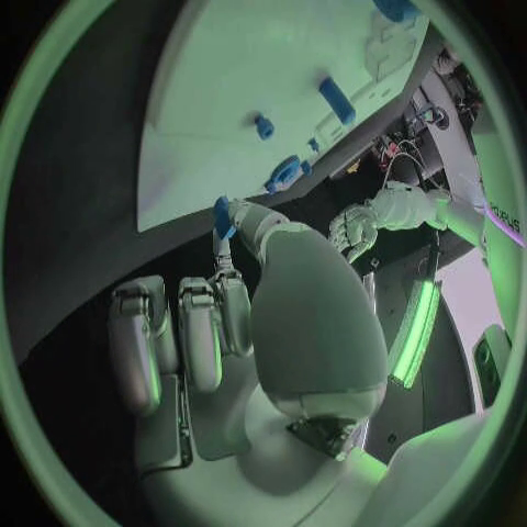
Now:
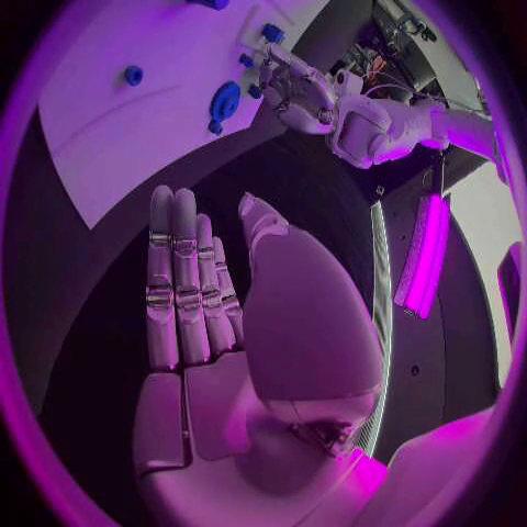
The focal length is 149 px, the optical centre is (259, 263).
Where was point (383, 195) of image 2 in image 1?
[377, 268]
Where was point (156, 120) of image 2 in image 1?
[240, 164]
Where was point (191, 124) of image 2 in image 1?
[256, 177]
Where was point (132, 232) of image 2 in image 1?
[165, 248]
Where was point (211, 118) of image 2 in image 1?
[270, 177]
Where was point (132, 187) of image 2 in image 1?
[191, 210]
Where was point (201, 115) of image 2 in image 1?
[266, 173]
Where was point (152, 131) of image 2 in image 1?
[232, 171]
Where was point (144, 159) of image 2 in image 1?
[213, 192]
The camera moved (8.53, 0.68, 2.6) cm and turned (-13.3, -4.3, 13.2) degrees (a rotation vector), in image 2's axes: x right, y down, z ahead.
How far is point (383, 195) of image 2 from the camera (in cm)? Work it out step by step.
In image 1: (377, 268)
Lens distortion: too large to triangulate
Depth ≈ 189.1 cm
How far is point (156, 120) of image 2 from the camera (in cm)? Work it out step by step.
In image 1: (240, 164)
Lens distortion: too large to triangulate
Depth ≈ 12.1 cm
